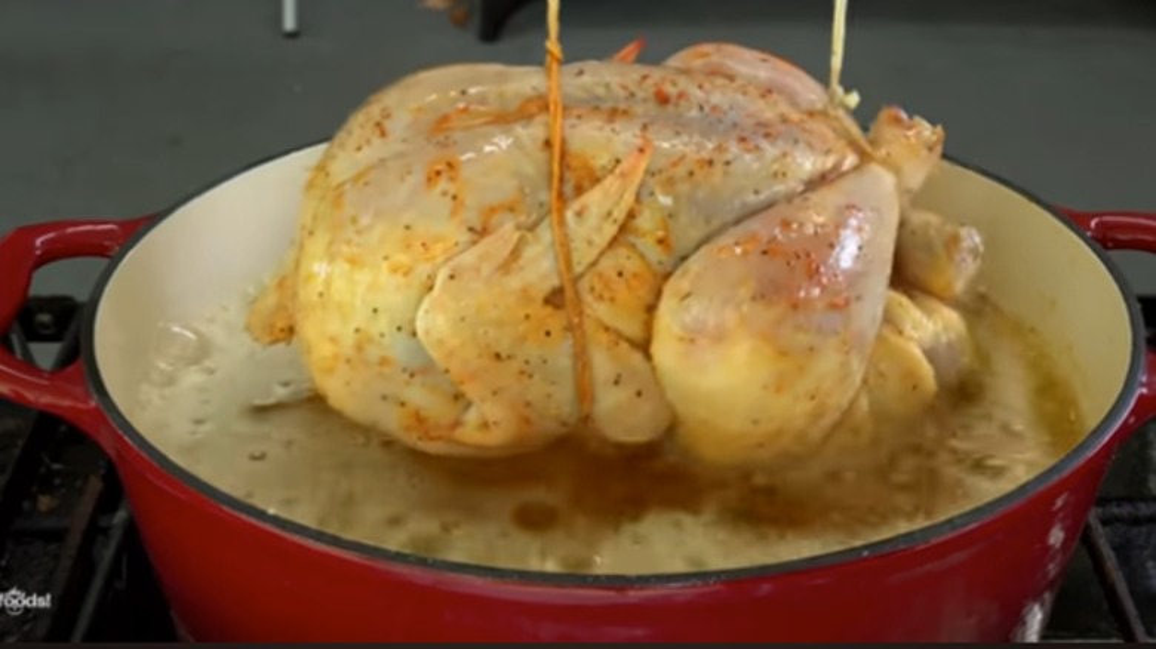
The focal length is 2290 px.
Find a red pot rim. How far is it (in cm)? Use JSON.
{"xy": [606, 578], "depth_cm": 70.8}
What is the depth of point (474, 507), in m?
0.84
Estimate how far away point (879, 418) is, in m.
0.86
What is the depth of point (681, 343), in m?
0.81
